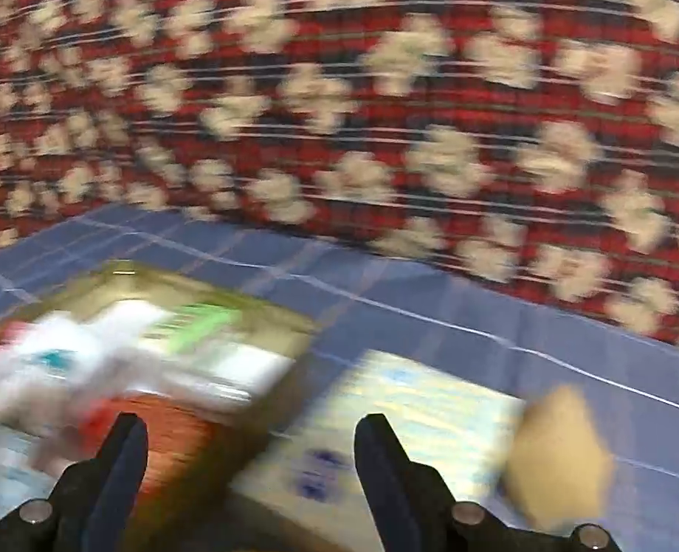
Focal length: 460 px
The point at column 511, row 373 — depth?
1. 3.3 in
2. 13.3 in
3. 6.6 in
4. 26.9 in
2.
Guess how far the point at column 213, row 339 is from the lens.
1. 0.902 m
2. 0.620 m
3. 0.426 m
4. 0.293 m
4.
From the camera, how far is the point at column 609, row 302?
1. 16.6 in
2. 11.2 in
1.
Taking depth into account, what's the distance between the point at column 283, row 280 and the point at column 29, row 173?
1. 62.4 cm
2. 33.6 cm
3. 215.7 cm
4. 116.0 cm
1.
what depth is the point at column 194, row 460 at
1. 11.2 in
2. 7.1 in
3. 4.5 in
2.
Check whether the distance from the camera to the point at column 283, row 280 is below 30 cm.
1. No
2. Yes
1.
